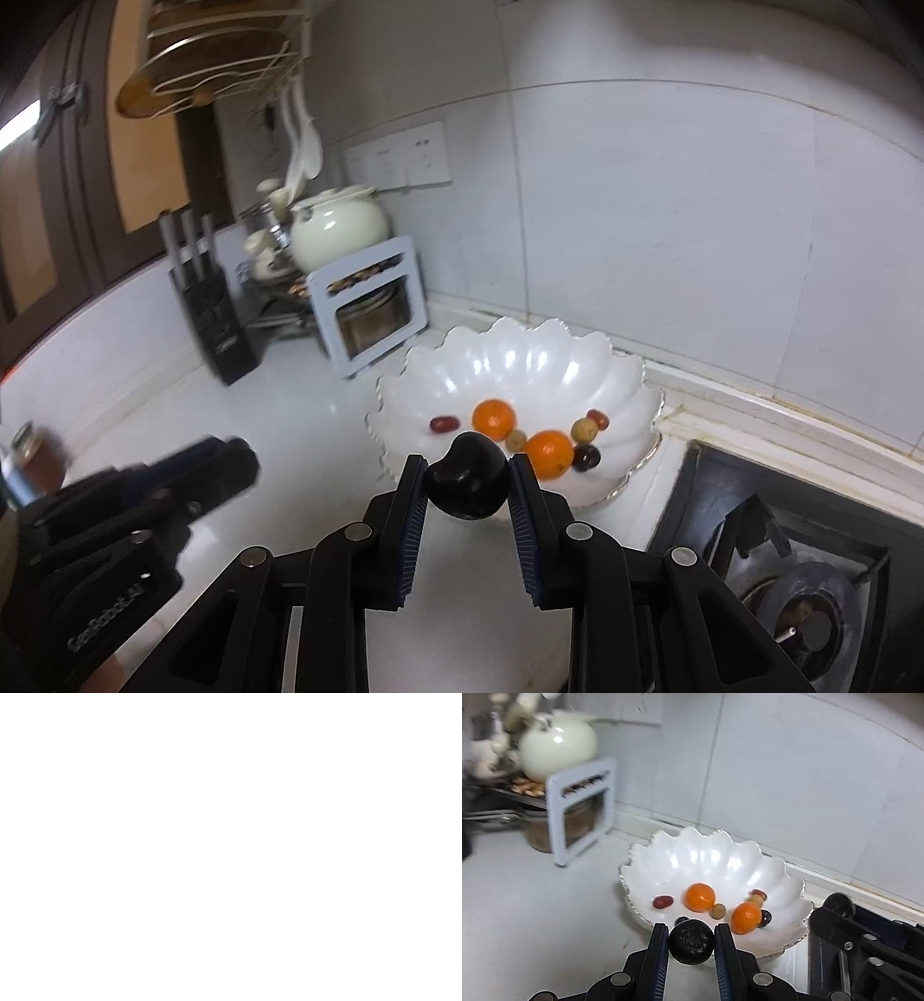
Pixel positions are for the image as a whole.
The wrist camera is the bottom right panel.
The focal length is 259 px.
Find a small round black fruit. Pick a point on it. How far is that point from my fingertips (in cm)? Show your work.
Where the fingertips would meet: at (690, 931), depth ≈ 13.1 cm
Small round black fruit: at (692, 942), depth ≈ 11.3 cm
Ahead = object depth − fingertip depth = 11.3 − 13.1 = -1.8 cm
Right of the fingertips ≈ 0.1 cm
Down from the fingertips ≈ 0.0 cm
Straight-line distance = √(ahead² + right² + down²) = √((-1.8)² + 0.1² + 0.0²) = 1.8 cm
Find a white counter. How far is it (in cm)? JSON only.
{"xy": [484, 936], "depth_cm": 26.9}
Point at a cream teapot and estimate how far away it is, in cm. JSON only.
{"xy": [560, 748], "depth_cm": 36.4}
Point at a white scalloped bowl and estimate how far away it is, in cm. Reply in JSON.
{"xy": [715, 861], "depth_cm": 47.1}
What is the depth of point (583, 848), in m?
0.463
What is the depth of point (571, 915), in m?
0.344
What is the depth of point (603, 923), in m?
0.347
